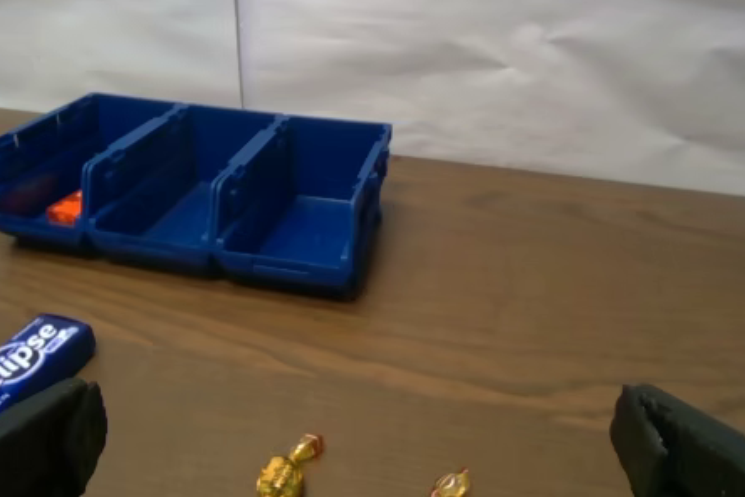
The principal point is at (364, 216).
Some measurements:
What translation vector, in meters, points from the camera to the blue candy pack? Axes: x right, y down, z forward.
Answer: (-0.174, 0.074, 0.301)
